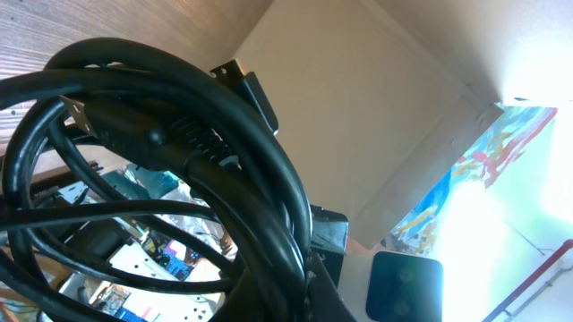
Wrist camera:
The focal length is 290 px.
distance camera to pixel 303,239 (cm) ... 8.7
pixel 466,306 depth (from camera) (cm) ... 271.0
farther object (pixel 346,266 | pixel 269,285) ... pixel 346,266
